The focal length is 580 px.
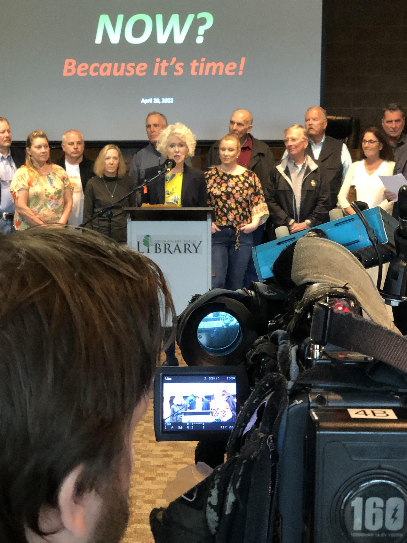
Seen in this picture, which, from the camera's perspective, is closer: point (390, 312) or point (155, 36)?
point (390, 312)

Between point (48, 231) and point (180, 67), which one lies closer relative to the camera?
point (48, 231)

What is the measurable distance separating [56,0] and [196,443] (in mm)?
4910

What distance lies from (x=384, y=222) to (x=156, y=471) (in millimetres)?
1467

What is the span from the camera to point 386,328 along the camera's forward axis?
58 centimetres

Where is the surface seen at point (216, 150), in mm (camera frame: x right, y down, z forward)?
(105, -947, 4551)

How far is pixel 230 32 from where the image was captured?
5559 mm

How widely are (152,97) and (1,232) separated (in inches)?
217

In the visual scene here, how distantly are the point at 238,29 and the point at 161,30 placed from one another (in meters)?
0.74

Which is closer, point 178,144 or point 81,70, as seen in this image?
point 178,144

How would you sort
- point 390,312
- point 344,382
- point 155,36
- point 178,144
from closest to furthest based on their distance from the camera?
point 344,382, point 390,312, point 178,144, point 155,36

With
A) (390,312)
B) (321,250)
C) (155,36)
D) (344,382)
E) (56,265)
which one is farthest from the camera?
(155,36)

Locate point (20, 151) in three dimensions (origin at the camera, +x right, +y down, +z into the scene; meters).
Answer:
(-1.45, -0.95, 4.60)

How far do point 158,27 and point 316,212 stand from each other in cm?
274

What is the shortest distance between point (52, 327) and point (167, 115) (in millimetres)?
5571

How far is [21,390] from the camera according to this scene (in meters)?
0.35

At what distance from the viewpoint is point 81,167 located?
14.8 ft

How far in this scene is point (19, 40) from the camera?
5.71 meters

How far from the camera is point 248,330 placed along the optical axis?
942 mm

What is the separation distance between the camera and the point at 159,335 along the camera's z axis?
1.46ft

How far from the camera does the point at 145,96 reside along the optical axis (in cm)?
568

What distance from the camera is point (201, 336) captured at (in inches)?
37.1

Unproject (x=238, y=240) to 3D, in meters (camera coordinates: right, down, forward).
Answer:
(0.23, -0.20, 3.80)
